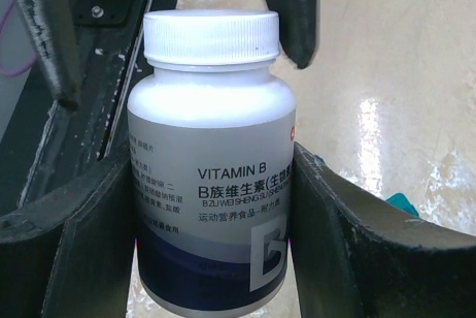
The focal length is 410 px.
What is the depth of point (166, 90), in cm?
10.6
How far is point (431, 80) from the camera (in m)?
0.36
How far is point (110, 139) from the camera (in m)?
0.40
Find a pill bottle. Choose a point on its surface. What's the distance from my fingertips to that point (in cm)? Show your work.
Where the fingertips would meet: pixel (213, 150), depth ≈ 14.9 cm
Pill bottle: pixel (212, 116), depth ≈ 10.1 cm
Ahead = object depth - fingertip depth = 10.1 - 14.9 = -4.8 cm
Right of the fingertips ≈ 0.0 cm
Down from the fingertips ≈ -1.4 cm
Total distance = sqrt(ahead^2 + right^2 + down^2) = sqrt((-4.8)^2 + 0.0^2 + (-1.4)^2) = 5.0 cm
